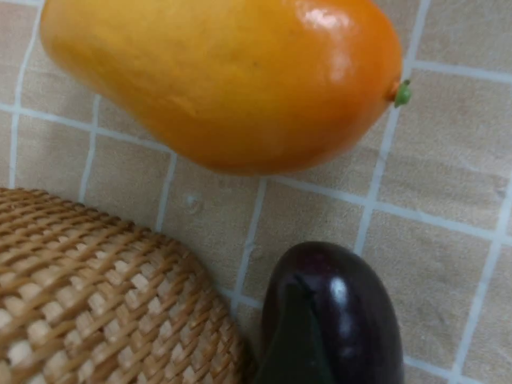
### what depth is the mango located at [226, 81] at
Approximately 4.9 inches.

### Which is the more distant of point [480, 177] and point [219, 71]?
The farther one is point [480, 177].

### How far from the camera would you say point [143, 365] is?
4.7 inches from the camera.

### Please report how much more distance separates the camera from point [247, 192] than from point [333, 68].
About 2.4 inches.

